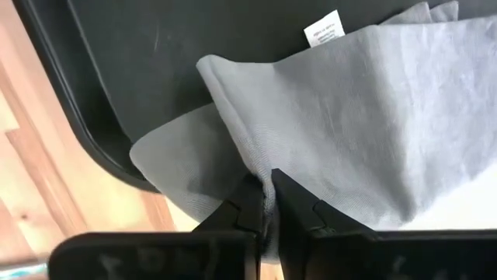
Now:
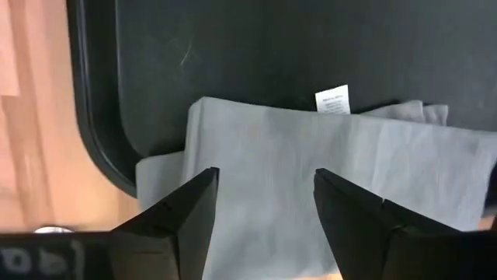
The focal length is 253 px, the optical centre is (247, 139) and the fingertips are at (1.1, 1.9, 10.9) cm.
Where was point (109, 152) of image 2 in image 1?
[115, 155]
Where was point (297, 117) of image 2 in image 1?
[303, 59]
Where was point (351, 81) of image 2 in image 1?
[340, 6]
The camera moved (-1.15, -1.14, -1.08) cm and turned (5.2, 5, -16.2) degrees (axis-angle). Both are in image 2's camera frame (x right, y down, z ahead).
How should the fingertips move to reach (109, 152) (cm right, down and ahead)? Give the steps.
Match in image 1: (115, 155)
Lens distortion: small
Without the rotation = (115, 155) rotated by (-5.2, -5, 16.2) degrees = (83, 136)
Shift in x = 83 − 109 = -26 px
Pixels from centre = 83 − 247 = -164 px
Depth = (focal length × move right − pixels from centre × move ahead) / shift = (253 × (-1.15) − (-164) × (-1.08)) / (-26) = (-290.95 − 177.12) / (-26) = -468.07 / (-26) = 18.0 cm
Right of the camera = (x − centre x) × depth / focal length = (109 − 247) × 18.0 / 253 = -9.8 cm
Down from the camera = (y − centre y) × depth / focal length = (152 − 139) × 18.0 / 253 = 0.9 cm
From the fingertips = (right, down, depth) − fingertips = (-9.8, 0.9, 18.0) − (1.1, 1.9, 10.9) = (-10.9, -1.0, 7.1) cm
Between the fingers? no
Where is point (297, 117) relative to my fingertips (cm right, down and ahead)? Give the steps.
Match in image 1: (303, 59)
Lens distortion: small
Without the rotation = (303, 59) rotated by (-5.2, -5, 16.2) degrees = (296, 99)
Shift in y = 99 − 117 = -18 px
Pixels from centre = 99 − 139 = -40 px
Depth = (focal length × move down − pixels from centre × move ahead) / shift = (253 × (-1.14) − (-40) × (-1.08)) / (-18) = (-288.42 − 43.2) / (-18) = -331.62 / (-18) = 18.4 cm
Right of the camera = (x − centre x) × depth / focal length = (297 − 247) × 18.4 / 253 = 3.6 cm
Down from the camera = (y − centre y) × depth / focal length = (117 − 139) × 18.4 / 253 = -1.6 cm
From the fingertips = (right, down, depth) − fingertips = (3.6, -1.6, 18.4) − (1.1, 1.9, 10.9) = (2.5, -3.5, 7.5) cm
Between the fingers? no
